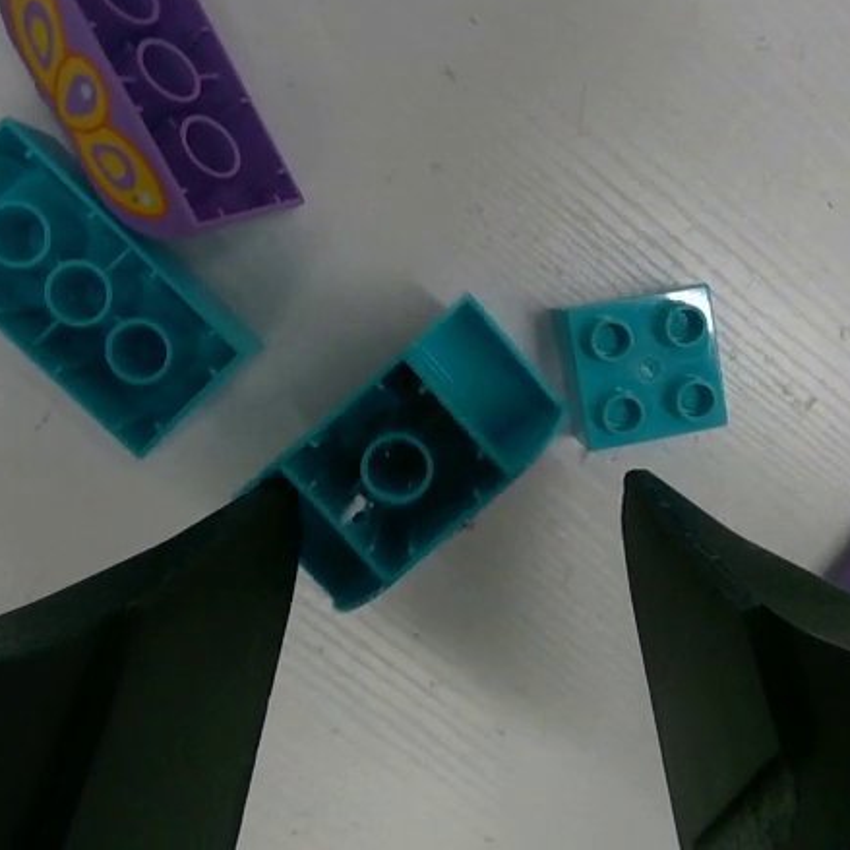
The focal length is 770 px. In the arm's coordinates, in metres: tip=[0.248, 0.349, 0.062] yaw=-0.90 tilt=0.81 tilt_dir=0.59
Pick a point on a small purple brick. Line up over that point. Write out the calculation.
Small purple brick: pixel (128, 18)
Going straight down, the gripper lands at: (461, 489)
Offset right in the picture ≈ -0.060 m
Offset up in the picture ≈ 0.090 m
Picture right, in the arm's axes = (cos(yaw), sin(yaw)) = (cos(-0.90), sin(-0.90)) = (0.622, -0.783)
Picture up, in the arm's axes = (-sin(yaw), cos(yaw)) = (0.783, 0.622)
Move = offset right · picture right + offset up · picture up = -0.060 · (0.622, -0.783) + 0.090 · (0.783, 0.622) = (0.033, 0.103) m
Target = tip + move = (0.248, 0.349) + (0.033, 0.103) = (0.281, 0.452) m
Distance to move = √(0.033² + 0.103²) = 0.108 m
Lined up to begin with (within 0.02 m)? 0.108 ≥ 0.02, so no
